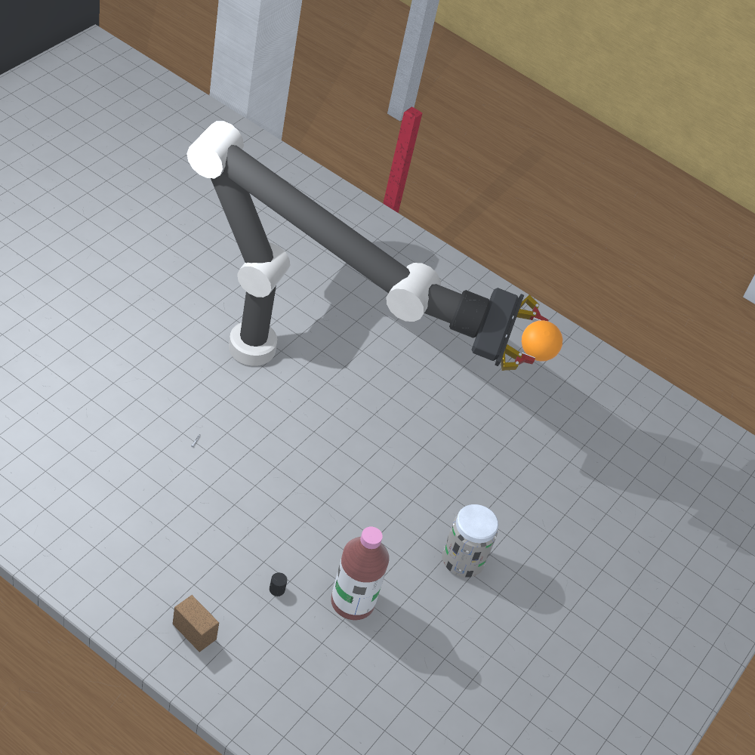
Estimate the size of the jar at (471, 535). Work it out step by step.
Real size ≈ 12.0 cm
Edge pixels: (456, 575), (483, 507)
Size in pixels = √((483 − 456)² + (575 − 507)²) = 73 px
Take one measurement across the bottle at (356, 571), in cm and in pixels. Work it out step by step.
Real size ≈ 6.6 cm
Edge pixels: (339, 566), (383, 579)
Size in pixels = √((383 − 339)² + (579 − 566)²) = 46 px
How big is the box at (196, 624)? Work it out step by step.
Real size ≈ 7.4 cm
Edge pixels: (177, 605), (213, 641)
Size in pixels = √((213 − 177)² + (641 − 605)²) = 51 px
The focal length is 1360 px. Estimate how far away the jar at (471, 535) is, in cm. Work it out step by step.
Depth = focal length × real size / size in pixels = 1360 × 12.0 / 73 = 223.6 cm
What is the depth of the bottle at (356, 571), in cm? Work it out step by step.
Depth = focal length × real size / size in pixels = 1360 × 6.6 / 46 = 195.1 cm
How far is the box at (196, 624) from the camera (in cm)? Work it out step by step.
Depth = focal length × real size / size in pixels = 1360 × 7.4 / 51 = 197.3 cm
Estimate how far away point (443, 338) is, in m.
2.485
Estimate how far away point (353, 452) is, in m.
2.274
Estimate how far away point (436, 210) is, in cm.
405.7
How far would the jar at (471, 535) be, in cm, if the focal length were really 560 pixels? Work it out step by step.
Depth = focal length × real size / size in pixels = 560 × 12.0 / 73 = 92.1 cm
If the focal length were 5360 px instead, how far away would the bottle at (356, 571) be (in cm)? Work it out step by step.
Depth = focal length × real size / size in pixels = 5360 × 6.6 / 46 = 769.0 cm
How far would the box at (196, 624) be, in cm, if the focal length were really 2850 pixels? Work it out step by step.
Depth = focal length × real size / size in pixels = 2850 × 7.4 / 51 = 413.5 cm
